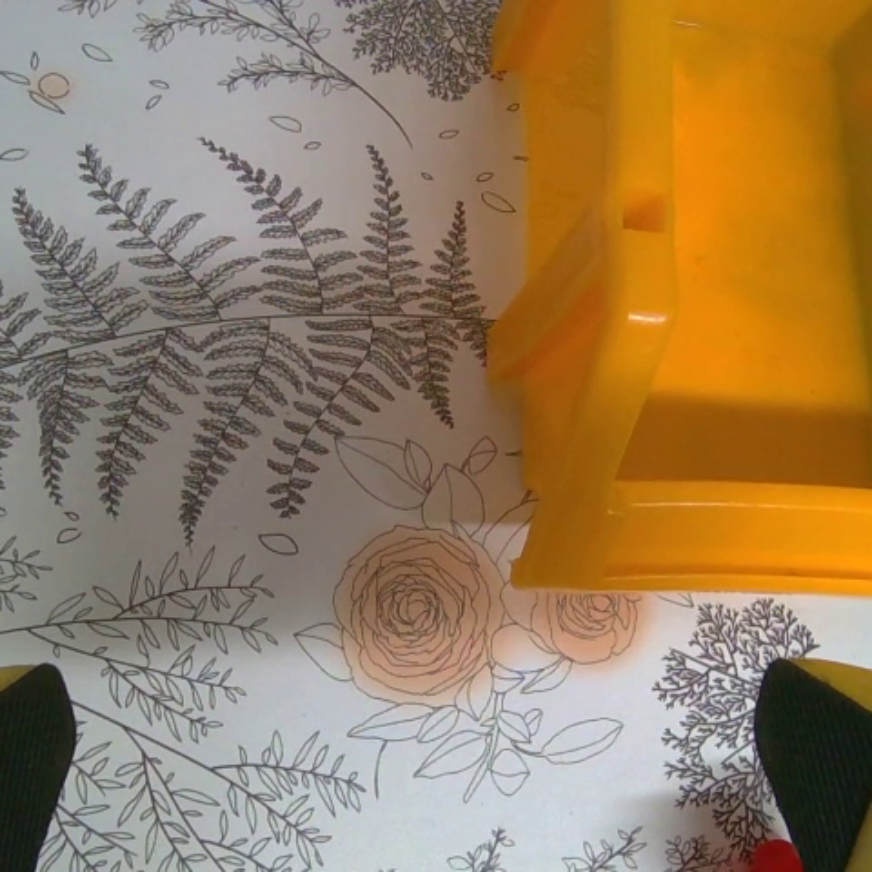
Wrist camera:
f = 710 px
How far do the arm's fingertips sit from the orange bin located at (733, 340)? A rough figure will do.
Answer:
About 146 mm.
